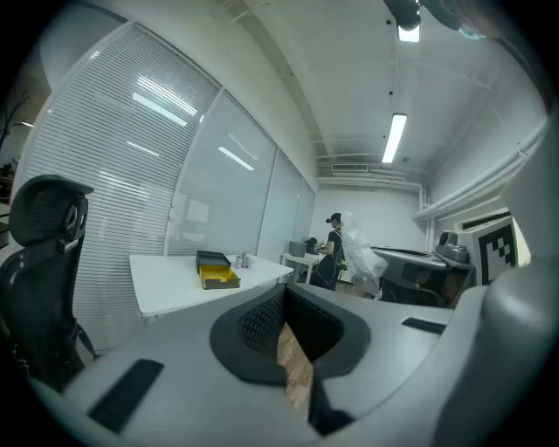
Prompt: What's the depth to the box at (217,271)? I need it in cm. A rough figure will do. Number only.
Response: 76

